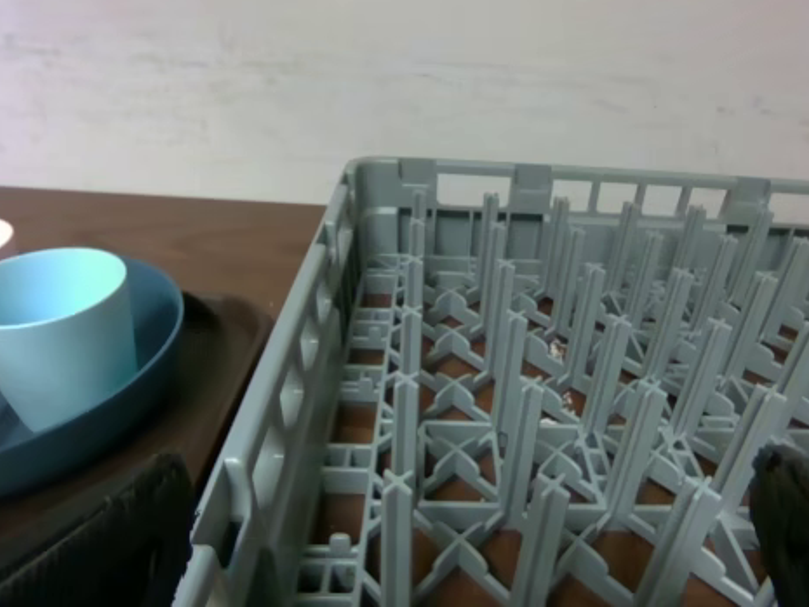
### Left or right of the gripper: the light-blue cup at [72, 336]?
Pretty sure it's left.

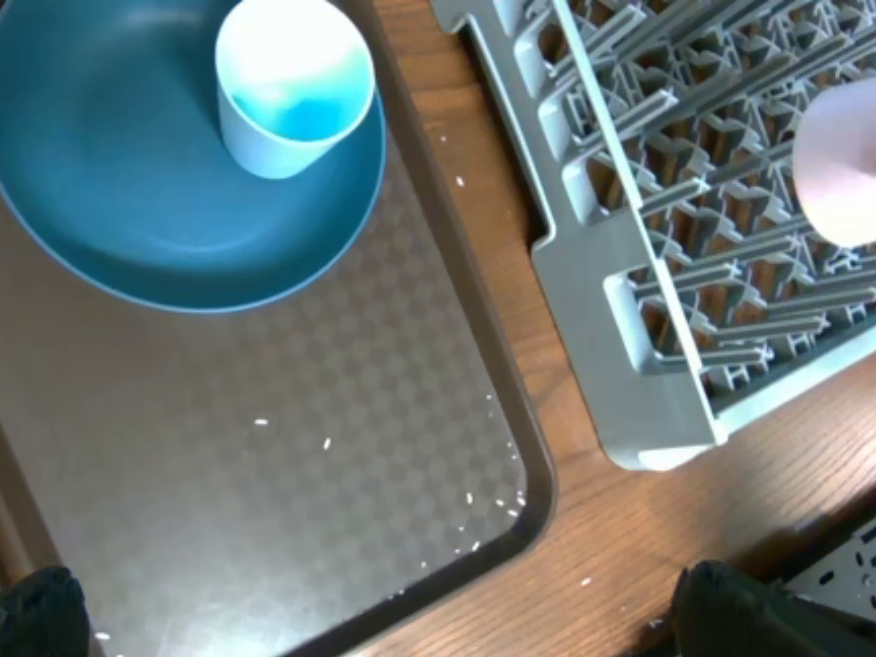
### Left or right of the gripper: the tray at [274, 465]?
Pretty sure it's left.

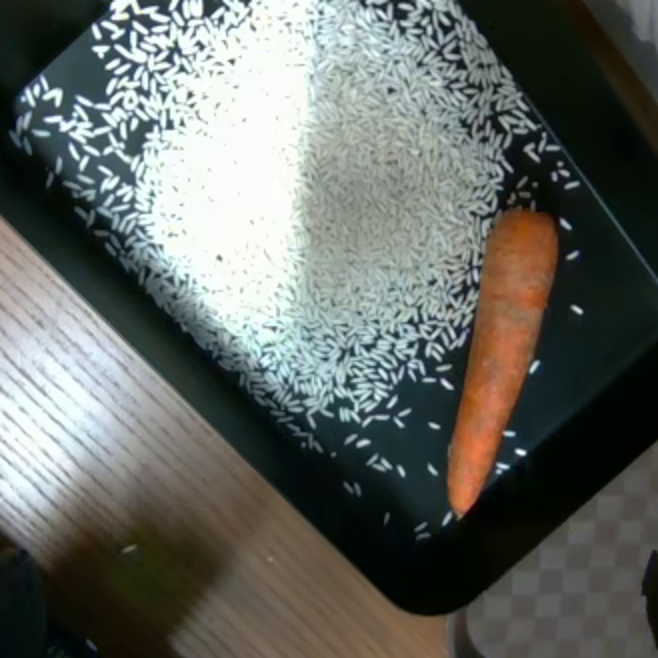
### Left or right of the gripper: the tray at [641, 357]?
Pretty sure it's right.

